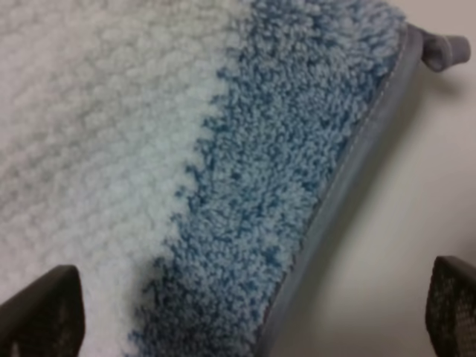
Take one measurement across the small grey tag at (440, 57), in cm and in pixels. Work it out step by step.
True size ≈ 1.2 cm
Endpoints: (438, 72), (445, 35)
Size in pixels = √((445 - 438)² + (72 - 35)²) = 38 px
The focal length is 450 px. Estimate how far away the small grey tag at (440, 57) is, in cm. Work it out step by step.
Distance = focal length × true size / size in pixels = 450 × 1.2 / 38 = 14.2 cm
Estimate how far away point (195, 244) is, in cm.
14.8
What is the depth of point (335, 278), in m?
0.180
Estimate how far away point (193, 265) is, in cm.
14.9
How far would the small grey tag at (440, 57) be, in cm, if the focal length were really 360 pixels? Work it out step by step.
Distance = focal length × true size / size in pixels = 360 × 1.2 / 38 = 11.4 cm
